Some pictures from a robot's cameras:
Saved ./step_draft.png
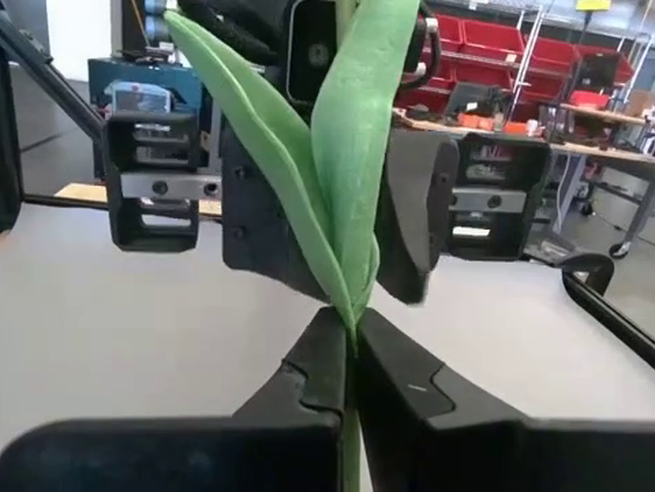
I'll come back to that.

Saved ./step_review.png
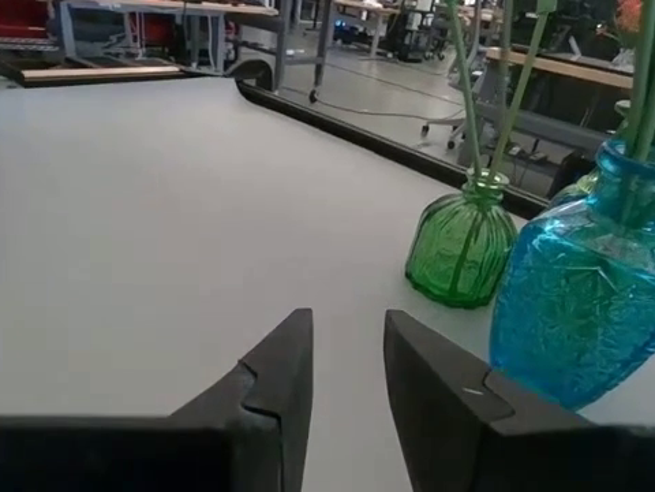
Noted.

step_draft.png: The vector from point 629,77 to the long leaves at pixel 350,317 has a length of 14 feet.
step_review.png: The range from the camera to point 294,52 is 13 feet.
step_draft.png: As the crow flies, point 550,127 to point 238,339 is 12 feet.
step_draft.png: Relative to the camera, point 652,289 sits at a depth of 10 feet.
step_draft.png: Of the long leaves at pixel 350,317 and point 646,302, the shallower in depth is the long leaves at pixel 350,317.
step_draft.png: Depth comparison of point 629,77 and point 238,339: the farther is point 629,77.
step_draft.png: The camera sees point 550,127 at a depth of 11 feet.
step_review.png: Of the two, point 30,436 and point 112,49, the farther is point 112,49.
